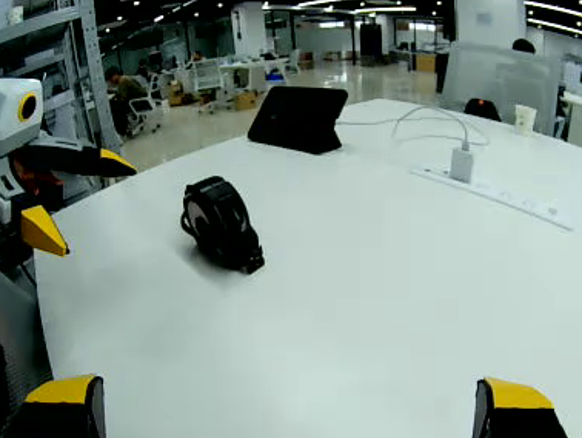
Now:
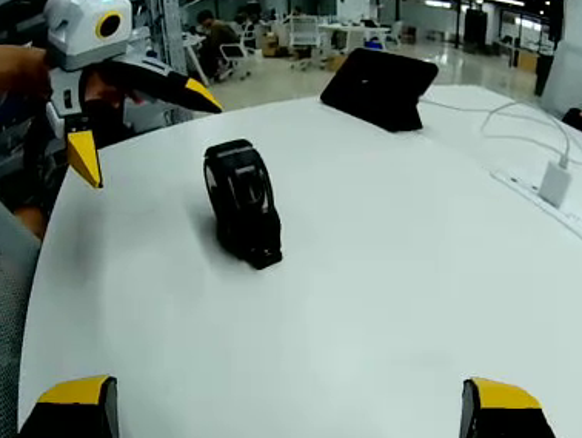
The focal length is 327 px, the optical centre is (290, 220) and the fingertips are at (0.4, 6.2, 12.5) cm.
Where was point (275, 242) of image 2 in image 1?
[258, 250]
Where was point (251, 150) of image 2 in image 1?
[225, 183]
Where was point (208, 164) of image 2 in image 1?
[191, 200]
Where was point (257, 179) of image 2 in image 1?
[237, 203]
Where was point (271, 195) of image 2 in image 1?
[247, 215]
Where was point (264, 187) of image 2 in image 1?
[241, 209]
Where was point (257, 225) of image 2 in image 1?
[241, 241]
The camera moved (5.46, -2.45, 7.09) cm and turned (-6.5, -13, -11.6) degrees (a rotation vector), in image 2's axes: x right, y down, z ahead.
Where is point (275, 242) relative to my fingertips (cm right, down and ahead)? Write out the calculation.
Match in image 1: (258, 250)
Lens distortion: small
With the camera's turn undone = (258, 250) rotated by (6.5, 13, 11.6) degrees = (330, 213)
Shift in x = 330 − 275 = 55 px
Pixels from centre = 330 − 290 = 40 px
Depth = (focal length × move right − pixels from centre × move ahead) / shift = (327 × 5.46 − 40 × 7.09) / 55 = (1785.42 − 283.6) / 55 = 1501.82 / 55 = 27.3 cm
Right of the camera = (x − centre x) × depth / focal length = (275 − 290) × 27.3 / 327 = -1.3 cm
Down from the camera = (y − centre y) × depth / focal length = (242 − 220) × 27.3 / 327 = 1.8 cm
Offset = (right, down, depth) − fingertips = (-1.3, 1.8, 27.3) − (0.4, 6.2, 12.5) = (-1.7, -4.4, 14.8) cm
Would the fingertips close on that exact spot? no
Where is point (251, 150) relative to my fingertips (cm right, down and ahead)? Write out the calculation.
Match in image 1: (225, 183)
Lens distortion: small
With the camera's turn undone = (225, 183) rotated by (6.5, 13, 11.6) degrees = (312, 141)
Shift in x = 312 − 251 = 61 px
Pixels from centre = 312 − 290 = 22 px
Depth = (focal length × move right − pixels from centre × move ahead) / shift = (327 × 5.46 − 22 × 7.09) / 61 = (1785.42 − 155.98) / 61 = 1629.44 / 61 = 26.7 cm
Right of the camera ≈ -3.2 cm
Down from the camera ≈ -5.9 cm
Offset = (right, down, depth) − fingertips = (-3.2, -5.9, 26.7) − (0.4, 6.2, 12.5) = (-3.6, -12.1, 14.2) cm
Would the fingertips close on that exact spot? no
